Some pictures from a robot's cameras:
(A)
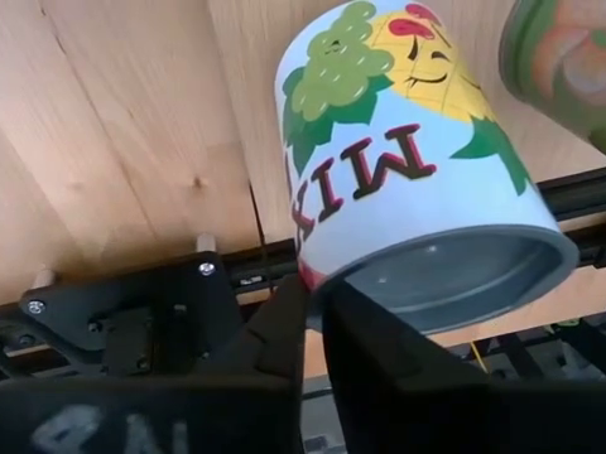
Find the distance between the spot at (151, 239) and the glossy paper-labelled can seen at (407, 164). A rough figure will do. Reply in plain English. distance from the spot at (151, 239) to the glossy paper-labelled can seen at (407, 164) is roughly 19 cm
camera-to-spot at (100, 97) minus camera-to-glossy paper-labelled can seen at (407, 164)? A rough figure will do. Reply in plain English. Compared with the glossy paper-labelled can seen at (407, 164), the spot at (100, 97) is farther from the lens by 9 cm.
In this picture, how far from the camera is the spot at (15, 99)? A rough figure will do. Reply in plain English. The distance between the lens and the spot at (15, 99) is 18 cm.
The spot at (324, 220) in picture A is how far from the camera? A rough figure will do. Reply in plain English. In camera coordinates, the spot at (324, 220) in picture A has a depth of 10 cm.
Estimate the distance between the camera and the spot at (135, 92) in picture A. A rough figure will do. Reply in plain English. The distance between the lens and the spot at (135, 92) in picture A is 19 cm.
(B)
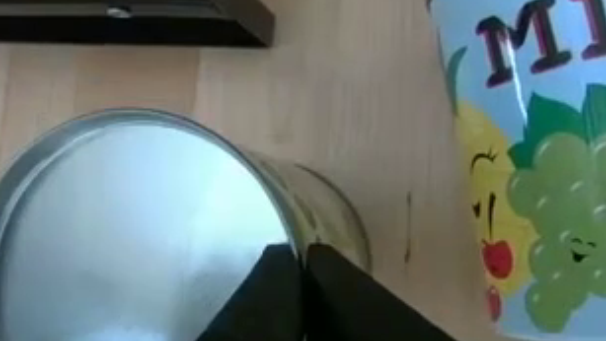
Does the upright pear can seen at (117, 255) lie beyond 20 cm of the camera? No.
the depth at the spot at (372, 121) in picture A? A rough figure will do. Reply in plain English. The estimated depth of the spot at (372, 121) in picture A from the camera is 10 cm.
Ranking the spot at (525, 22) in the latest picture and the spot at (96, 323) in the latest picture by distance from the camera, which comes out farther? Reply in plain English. Measured from the camera, the farther of the spot at (525, 22) in the latest picture and the spot at (96, 323) in the latest picture is the spot at (525, 22) in the latest picture.
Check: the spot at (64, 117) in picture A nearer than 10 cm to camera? No.
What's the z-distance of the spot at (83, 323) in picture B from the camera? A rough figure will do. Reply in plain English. From where the picture was taken, the spot at (83, 323) in picture B is about 12 cm away.
